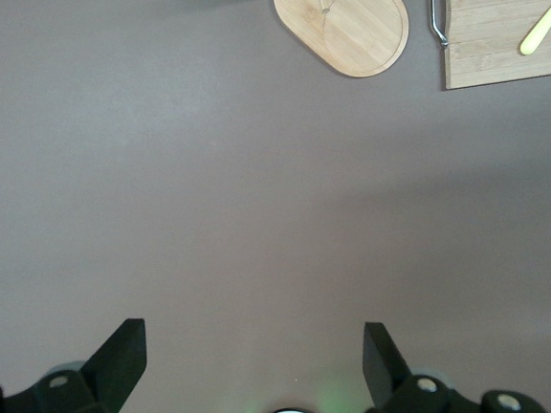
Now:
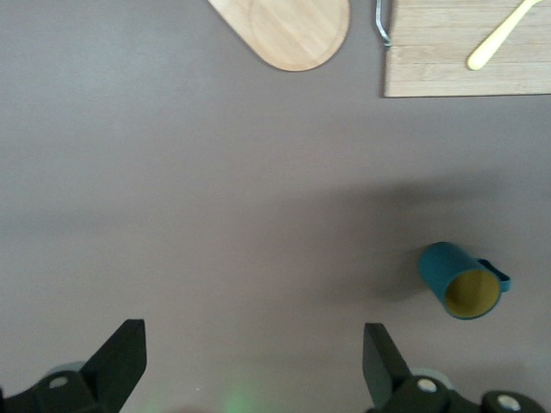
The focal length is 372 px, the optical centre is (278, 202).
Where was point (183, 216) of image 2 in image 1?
[275, 216]
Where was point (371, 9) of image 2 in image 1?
[427, 15]
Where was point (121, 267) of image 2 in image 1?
[223, 268]
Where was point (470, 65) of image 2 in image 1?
[522, 51]
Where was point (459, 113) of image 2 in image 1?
[516, 95]
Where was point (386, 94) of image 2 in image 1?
[448, 86]
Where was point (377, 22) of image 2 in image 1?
[433, 25]
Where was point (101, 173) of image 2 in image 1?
[202, 185]
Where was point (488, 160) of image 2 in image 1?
[548, 134]
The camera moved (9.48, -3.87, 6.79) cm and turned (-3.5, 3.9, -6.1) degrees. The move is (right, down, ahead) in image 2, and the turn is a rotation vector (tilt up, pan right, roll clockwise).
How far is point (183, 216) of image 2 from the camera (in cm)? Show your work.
Match in image 1: (275, 216)
Lens distortion: small
With the camera's turn undone = (275, 216) rotated by (3.5, -3.9, 6.1) degrees = (249, 192)
Disparity in x = 249 - 183 = 66 px
Pixels from centre = 249 - 278 = -29 px
Depth = (focal length * move right - pixels from centre * move ahead) / disparity = (372 * 9.48 - (-29) * 6.79) / 66 = (3526.56 - (-196.91)) / 66 = 3723.47 / 66 = 56.4 cm
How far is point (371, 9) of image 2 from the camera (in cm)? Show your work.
Match in image 1: (427, 15)
Lens distortion: small
With the camera's turn undone = (427, 15) rotated by (3.5, -3.9, 6.1) degrees = (423, 7)
Disparity in x = 423 - 371 = 52 px
Pixels from centre = 423 - 278 = 145 px
Depth = (focal length * move right - pixels from centre * move ahead) / disparity = (372 * 9.48 - 145 * 6.79) / 52 = (3526.56 - 984.55) / 52 = 2542.01 / 52 = 48.9 cm
